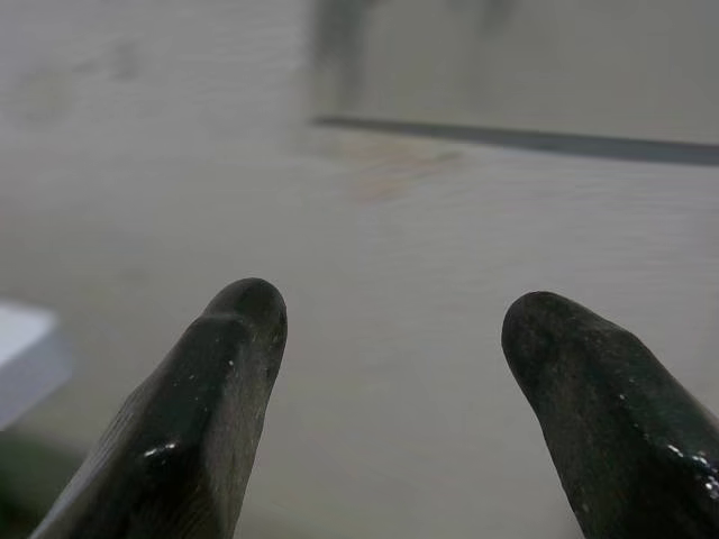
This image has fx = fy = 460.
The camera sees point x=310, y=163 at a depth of 0.33 m.
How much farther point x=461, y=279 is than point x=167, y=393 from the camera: 0.28 m.
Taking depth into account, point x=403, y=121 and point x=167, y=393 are 0.26 m apart.
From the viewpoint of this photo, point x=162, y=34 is 0.32 m away.
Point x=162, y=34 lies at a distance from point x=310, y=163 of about 0.14 m.
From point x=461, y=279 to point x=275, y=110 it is 0.18 m.
